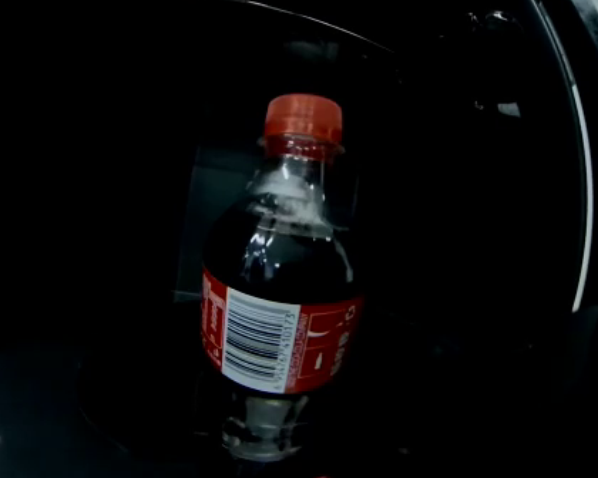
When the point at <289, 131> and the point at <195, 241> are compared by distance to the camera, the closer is the point at <289, 131>.
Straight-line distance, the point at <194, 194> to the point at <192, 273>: 0.121 m.
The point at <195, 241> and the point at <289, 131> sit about 0.284 m from each other.
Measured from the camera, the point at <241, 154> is 0.300 m away.
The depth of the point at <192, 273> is 0.304 m.
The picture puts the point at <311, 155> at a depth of 0.065 m.
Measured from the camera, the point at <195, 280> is 0.306 m away.
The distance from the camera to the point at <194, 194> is 0.288 m.
